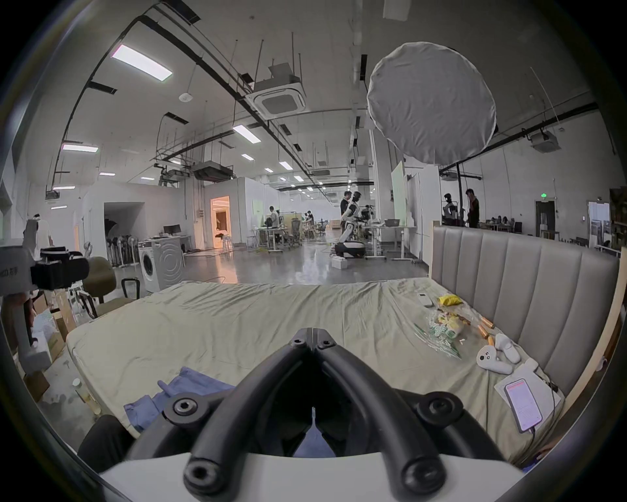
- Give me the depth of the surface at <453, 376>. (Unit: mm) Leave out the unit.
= 319
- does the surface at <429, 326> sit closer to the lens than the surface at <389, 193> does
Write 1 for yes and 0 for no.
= 1
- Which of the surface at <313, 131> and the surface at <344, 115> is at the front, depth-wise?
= surface at <344, 115>
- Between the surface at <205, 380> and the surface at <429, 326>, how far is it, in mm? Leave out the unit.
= 746
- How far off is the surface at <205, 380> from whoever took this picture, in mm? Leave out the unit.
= 371
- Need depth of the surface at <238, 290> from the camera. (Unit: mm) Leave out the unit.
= 1094
